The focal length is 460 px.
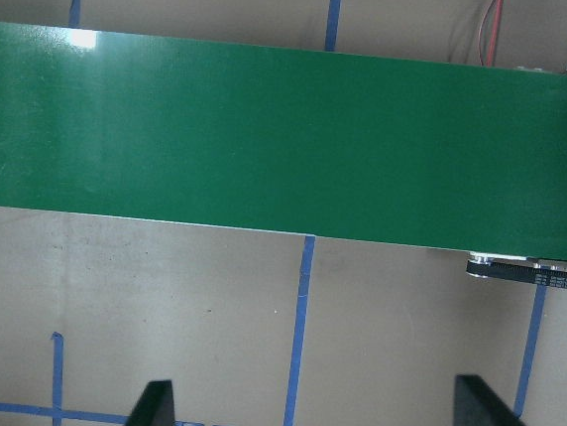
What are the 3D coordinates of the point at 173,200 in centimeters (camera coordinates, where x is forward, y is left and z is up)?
(38.0, 9.0, 1.1)

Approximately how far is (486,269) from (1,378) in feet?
1.64

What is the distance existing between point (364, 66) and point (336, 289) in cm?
21.6

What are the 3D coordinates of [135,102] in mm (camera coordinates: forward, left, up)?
(371, 119, 89)

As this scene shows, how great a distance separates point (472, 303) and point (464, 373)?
2.97 inches

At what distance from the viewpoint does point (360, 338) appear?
47.1cm

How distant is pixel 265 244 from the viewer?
0.46m

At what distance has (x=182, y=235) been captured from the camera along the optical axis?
45.7 cm

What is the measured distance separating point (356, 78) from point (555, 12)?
220 millimetres

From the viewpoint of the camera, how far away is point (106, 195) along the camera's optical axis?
37.9cm

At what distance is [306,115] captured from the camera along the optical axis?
0.37 metres

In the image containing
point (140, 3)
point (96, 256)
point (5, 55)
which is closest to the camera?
point (5, 55)

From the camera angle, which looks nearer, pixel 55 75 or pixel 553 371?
pixel 55 75

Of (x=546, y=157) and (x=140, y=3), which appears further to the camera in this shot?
(x=140, y=3)

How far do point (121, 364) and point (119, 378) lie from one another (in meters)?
0.02

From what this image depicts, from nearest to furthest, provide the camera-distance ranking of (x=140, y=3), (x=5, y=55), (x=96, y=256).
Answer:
(x=5, y=55)
(x=140, y=3)
(x=96, y=256)

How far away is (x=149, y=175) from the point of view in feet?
1.24

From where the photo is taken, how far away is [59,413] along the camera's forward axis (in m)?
0.48

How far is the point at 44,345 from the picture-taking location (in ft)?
1.55

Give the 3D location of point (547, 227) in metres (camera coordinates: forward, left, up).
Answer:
(0.383, -0.218, -0.012)

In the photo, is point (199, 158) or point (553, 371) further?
point (553, 371)

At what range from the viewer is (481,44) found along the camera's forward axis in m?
0.44

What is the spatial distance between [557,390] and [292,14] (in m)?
0.46
